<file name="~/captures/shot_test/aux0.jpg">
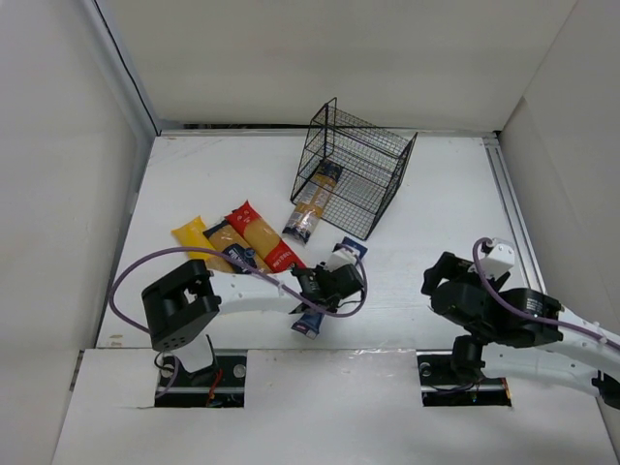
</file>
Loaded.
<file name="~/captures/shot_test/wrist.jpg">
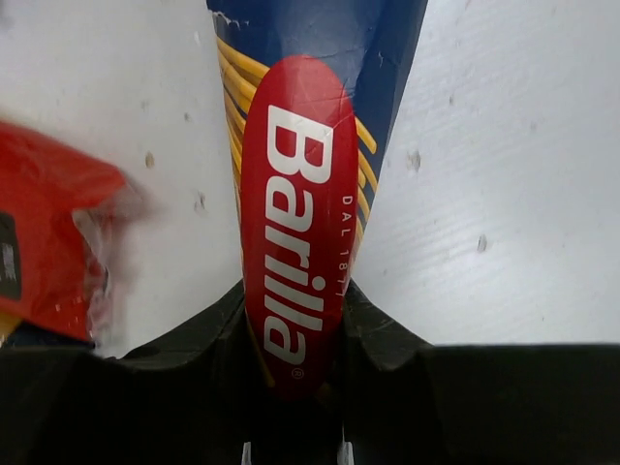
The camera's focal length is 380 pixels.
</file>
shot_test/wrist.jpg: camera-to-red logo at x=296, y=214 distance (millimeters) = 86
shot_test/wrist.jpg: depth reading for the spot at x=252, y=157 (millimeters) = 87
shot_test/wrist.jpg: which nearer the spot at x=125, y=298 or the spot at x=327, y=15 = spot at x=327, y=15
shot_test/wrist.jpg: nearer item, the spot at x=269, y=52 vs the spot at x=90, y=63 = spot at x=269, y=52
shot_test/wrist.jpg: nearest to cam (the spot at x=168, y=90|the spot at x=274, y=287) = spot at x=274, y=287
